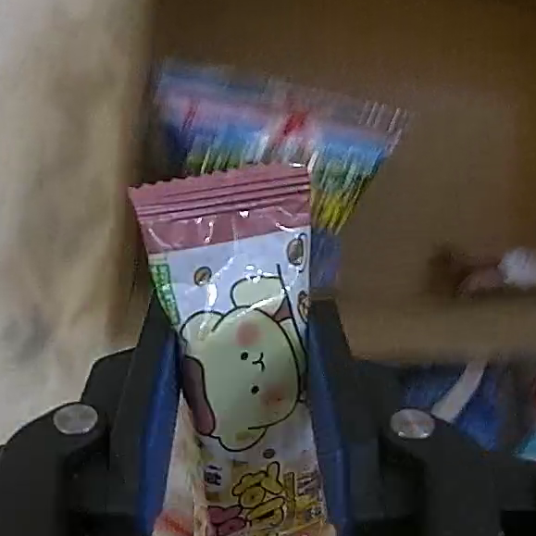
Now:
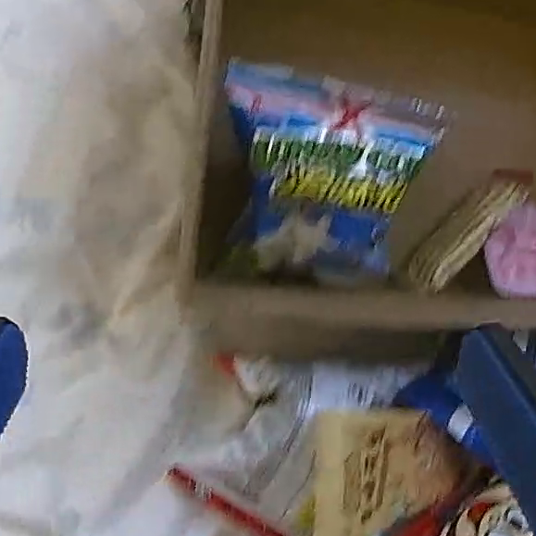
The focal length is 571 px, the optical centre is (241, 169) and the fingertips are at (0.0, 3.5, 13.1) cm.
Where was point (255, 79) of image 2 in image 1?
[190, 83]
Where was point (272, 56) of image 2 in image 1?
[212, 55]
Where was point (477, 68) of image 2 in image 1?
[443, 56]
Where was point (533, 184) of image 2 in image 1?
[501, 180]
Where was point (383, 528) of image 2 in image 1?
out of view
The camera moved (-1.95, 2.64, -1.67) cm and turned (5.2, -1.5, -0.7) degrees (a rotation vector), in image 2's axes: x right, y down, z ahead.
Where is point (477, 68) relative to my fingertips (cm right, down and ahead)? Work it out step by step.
In image 1: (443, 56)
Lens distortion: significant, but it mostly cancels in the depth
Corrected for the turn = (443, 56) rotated by (-5.2, 1.5, 0.7) degrees = (458, 111)
Disparity in y = 111 - 68 = 43 px
Pixels from centre = 111 - 169 = -58 px
Depth = (focal length * move down - pixels from centre * move ahead) / disparity = (571 * 2.64 - (-58) * (-1.67)) / 43 = (1507.44 - 96.86) / 43 = 1410.58 / 43 = 32.8 cm
Right of the camera ~ 14.6 cm
Down from the camera ~ -6.2 cm
From the fingertips = (right, down, depth) - fingertips = (14.6, -6.2, 32.8) - (0.0, 3.5, 13.1) = (14.6, -9.7, 19.7) cm
Would the fingertips close on that exact spot? no
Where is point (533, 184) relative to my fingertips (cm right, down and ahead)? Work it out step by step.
In image 1: (501, 180)
Lens distortion: significant, but it mostly cancels in the depth
Corrected for the turn = (501, 180) rotated by (-5.2, 1.5, 0.7) degrees = (520, 236)
Disparity in y = 236 - 184 = 52 px
Pixels from centre = 236 - 169 = 67 px
Depth = (focal length * move down - pixels from centre * move ahead) / disparity = (571 * 2.64 - 67 * (-1.67)) / 52 = (1507.44 - (-111.89)) / 52 = 1619.33 / 52 = 31.1 cm
Right of the camera ~ 17.5 cm
Down from the camera ~ 0.9 cm
From the fingertips = (right, down, depth) - fingertips = (17.5, 0.9, 31.1) - (0.0, 3.5, 13.1) = (17.5, -2.6, 18.0) cm
Would the fingertips close on that exact spot? no
